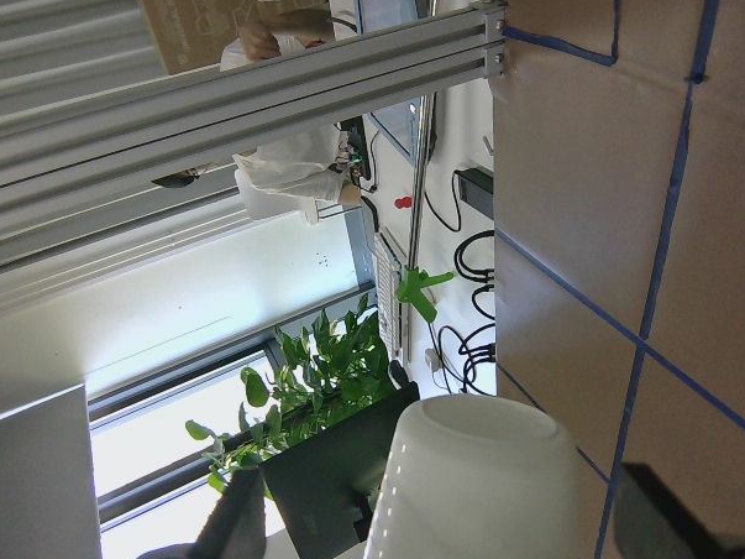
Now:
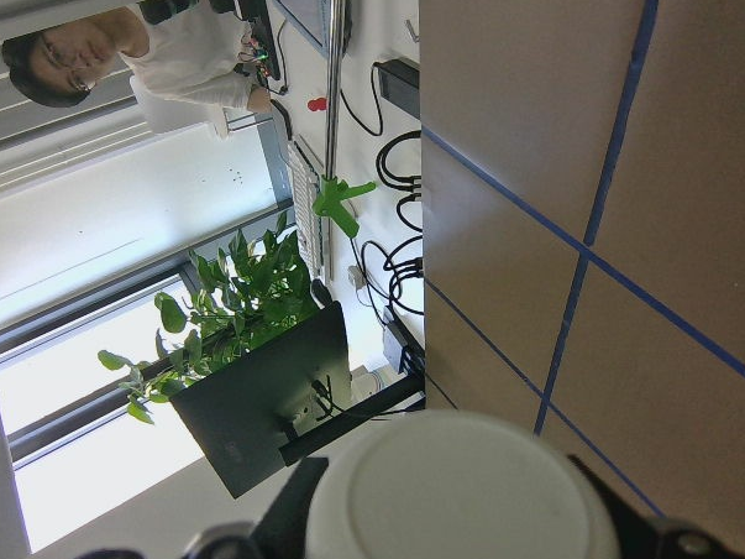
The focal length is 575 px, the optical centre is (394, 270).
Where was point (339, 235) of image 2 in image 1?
[417, 320]
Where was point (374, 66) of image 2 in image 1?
[455, 173]
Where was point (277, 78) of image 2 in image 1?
[368, 178]
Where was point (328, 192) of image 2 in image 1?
[409, 280]
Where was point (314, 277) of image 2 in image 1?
[392, 358]
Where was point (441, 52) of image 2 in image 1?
[512, 169]
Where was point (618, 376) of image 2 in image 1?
[678, 464]
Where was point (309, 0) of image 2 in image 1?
[400, 118]
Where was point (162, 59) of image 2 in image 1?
[266, 158]
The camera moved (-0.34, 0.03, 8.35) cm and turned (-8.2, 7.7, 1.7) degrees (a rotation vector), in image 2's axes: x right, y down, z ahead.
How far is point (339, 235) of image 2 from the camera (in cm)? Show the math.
Same point in image 1: (417, 320)
Lens distortion: small
Without the rotation = (417, 320) rotated by (8.2, -7.7, -1.7) degrees = (340, 238)
Parallax in y = 238 − 235 = 3 px, too small to triangulate
Depth ≈ 128.9 cm
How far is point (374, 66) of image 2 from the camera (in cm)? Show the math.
Same point in image 1: (455, 173)
Lens distortion: small
Without the rotation = (455, 173) rotated by (8.2, -7.7, -1.7) degrees = (374, 86)
Parallax in y = 86 − 66 = 20 px
Pixels from centre = 86 − 270 = -184 px
Depth = (focal length × move down − pixels from centre × move ahead) ÷ parallax = (575 × 0.03 − (-184) × 8.35) ÷ 20 = (17.25 − (-1536.4)) ÷ 20 = 1553.65 ÷ 20 = 77.7 cm
